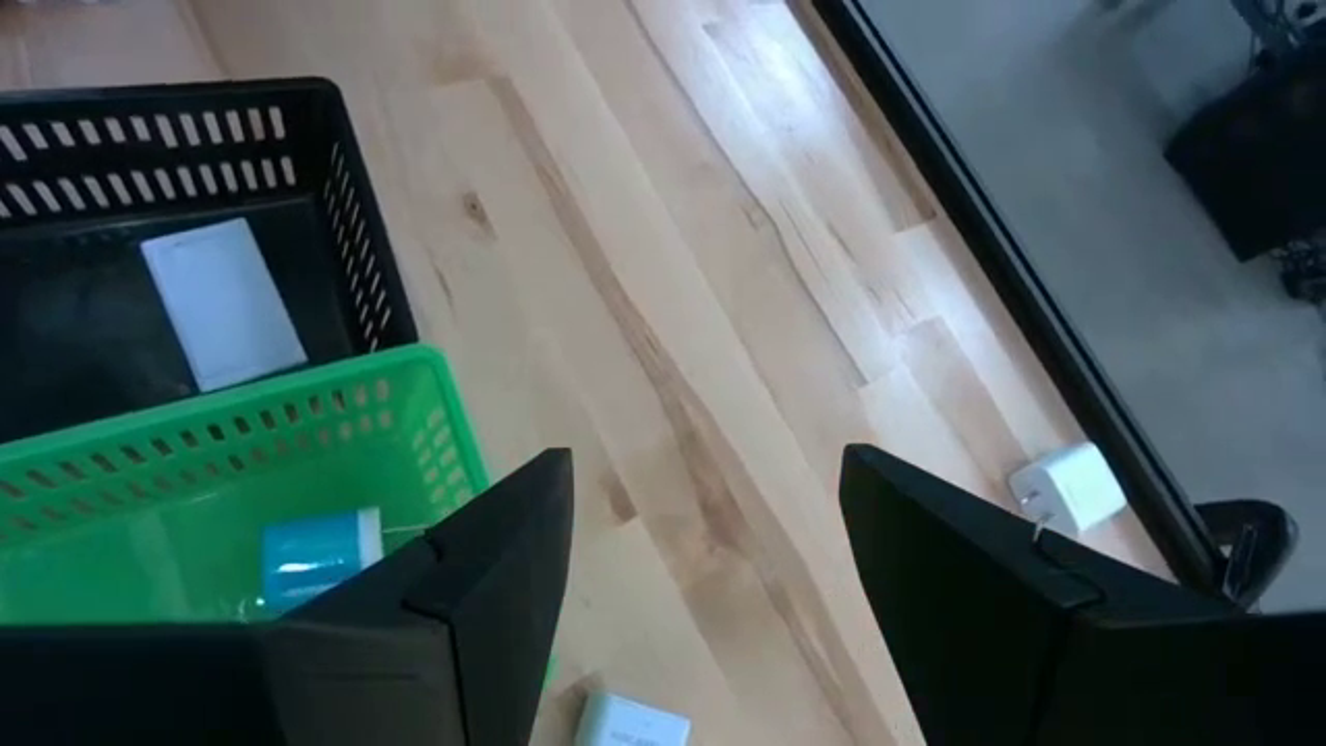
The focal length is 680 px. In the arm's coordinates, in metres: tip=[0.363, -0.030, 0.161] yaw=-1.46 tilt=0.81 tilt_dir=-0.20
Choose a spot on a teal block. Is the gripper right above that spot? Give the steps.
Teal block: pixel (322, 550)
Spot straight below the gripper: (552, 584)
Gap right in the image ≈ -0.078 m
Gap up in the image ≈ 0.005 m
Image right, in the arm's axes = (cos(yaw), sin(yaw)) = (cos(-1.46), sin(-1.46)) = (0.111, -0.994)
Image up, in the arm's axes = (-sin(yaw), cos(yaw)) = (0.994, 0.111)
Move = gap right × image right + gap up × image up = -0.078 × (0.111, -0.994) + 0.005 × (0.994, 0.111) = (-0.004, 0.078) m
Goal = tip + move = (0.363, -0.030) + (-0.004, 0.078) = (0.359, 0.048) m
Length of the move = √((-0.004)² + 0.078²) = 0.078 m
Lined up (within 0.02 m)? 0.078 ≥ 0.02, so no
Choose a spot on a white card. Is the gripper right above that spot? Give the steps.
White card: pixel (218, 301)
Spot straight below the gripper: (552, 584)
Gap right in the image ≈ -0.129 m
Gap up in the image ≈ 0.090 m
Image right, in the arm's axes = (cos(yaw), sin(yaw)) = (cos(-1.46), sin(-1.46)) = (0.111, -0.994)
Image up, in the arm's axes = (-sin(yaw), cos(yaw)) = (0.994, 0.111)
Move = gap right × image right + gap up × image up = -0.129 × (0.111, -0.994) + 0.090 × (0.994, 0.111) = (0.075, 0.138) m
Goal = tip + move = (0.363, -0.030) + (0.075, 0.138) = (0.438, 0.108) m
Length of the move = √(0.075² + 0.138²) = 0.157 m
Lined up (within 0.02 m)? 0.157 ≥ 0.02, so no
